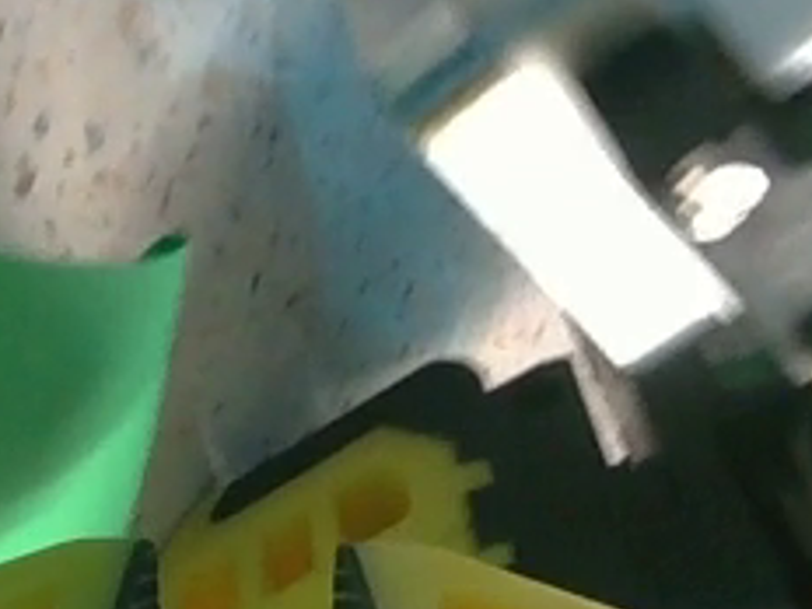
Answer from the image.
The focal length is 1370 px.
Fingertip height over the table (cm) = 5.2
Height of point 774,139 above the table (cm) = 7.2
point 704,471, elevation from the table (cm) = 6.0
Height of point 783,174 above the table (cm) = 7.3
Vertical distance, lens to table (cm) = 10.3
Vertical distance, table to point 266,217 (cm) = 0.0
